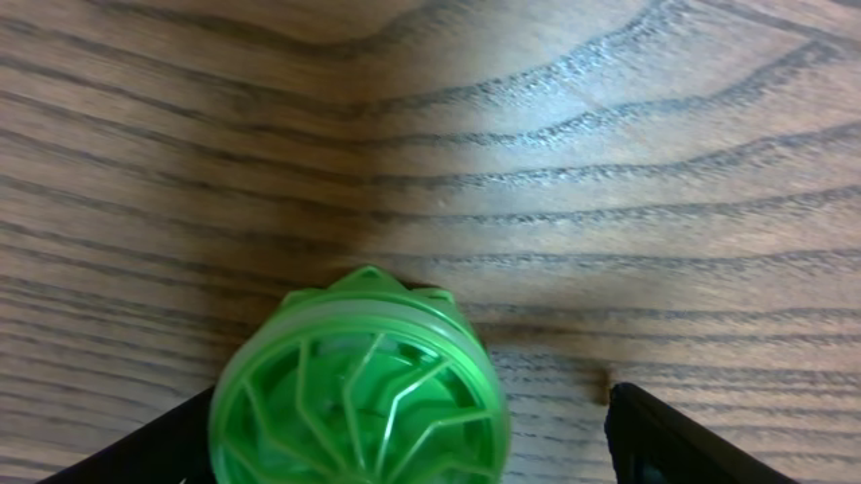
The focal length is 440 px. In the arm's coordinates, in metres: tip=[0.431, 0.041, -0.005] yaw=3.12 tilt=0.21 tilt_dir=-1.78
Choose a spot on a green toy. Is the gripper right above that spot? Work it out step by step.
Green toy: pixel (359, 398)
Spot straight below the gripper: (428, 397)
Error right in the image ≈ -0.012 m
Error up in the image ≈ 0.013 m
Image right, in the arm's axes = (cos(yaw), sin(yaw)) = (cos(3.12), sin(3.12)) = (-1.000, 0.022)
Image up, in the arm's axes = (-sin(yaw), cos(yaw)) = (-0.022, -1.000)
Move = error right · image right + error up · image up = -0.012 · (-1.000, 0.022) + 0.013 · (-0.022, -1.000) = (0.012, -0.013) m
Target = tip + move = (0.431, 0.041) + (0.012, -0.013) = (0.443, 0.028) m
Length of the move = √(0.012² + (-0.013)²) = 0.018 m
Lined up (within 0.02 m)? 0.018 < 0.02, so yes
